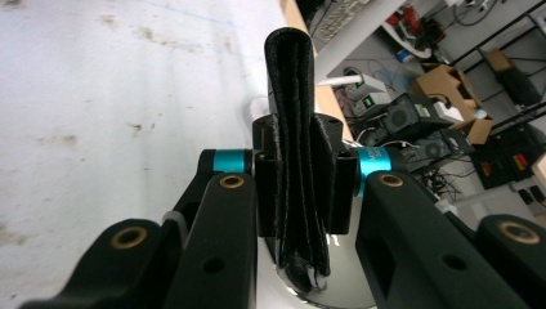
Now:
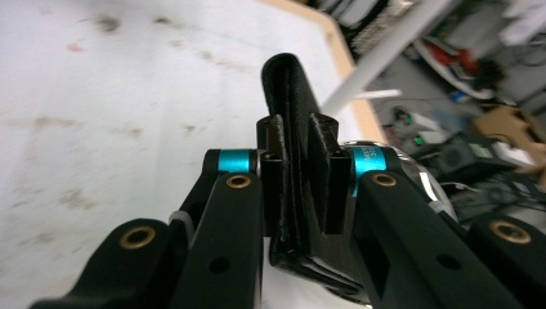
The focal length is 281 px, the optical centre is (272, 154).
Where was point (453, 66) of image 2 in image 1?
[400, 25]
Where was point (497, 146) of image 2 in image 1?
[438, 105]
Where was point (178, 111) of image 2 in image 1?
[120, 107]
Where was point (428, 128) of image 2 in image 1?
[377, 89]
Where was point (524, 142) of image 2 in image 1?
[458, 99]
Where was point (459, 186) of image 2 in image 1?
[404, 144]
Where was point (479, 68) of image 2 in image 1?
[421, 27]
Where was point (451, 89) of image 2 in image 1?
[398, 48]
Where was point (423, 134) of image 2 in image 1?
[372, 95]
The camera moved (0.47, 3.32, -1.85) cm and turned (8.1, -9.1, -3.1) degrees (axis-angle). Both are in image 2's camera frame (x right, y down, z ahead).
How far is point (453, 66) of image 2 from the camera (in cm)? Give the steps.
Same point in image 1: (400, 25)
Lens distortion: small
Without the rotation = (400, 25) rotated by (-8.1, 9.1, 3.1) degrees = (456, 70)
Parallax in y = 70 - 66 = 4 px, too small to triangulate
Estimated depth: about 249.8 cm
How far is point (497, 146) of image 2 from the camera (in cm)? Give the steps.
Same point in image 1: (438, 105)
Lens distortion: small
Without the rotation = (438, 105) rotated by (-8.1, 9.1, 3.1) degrees = (504, 153)
Parallax in x = 504 - 497 = 7 px, too small to triangulate
Estimated depth: about 133.1 cm
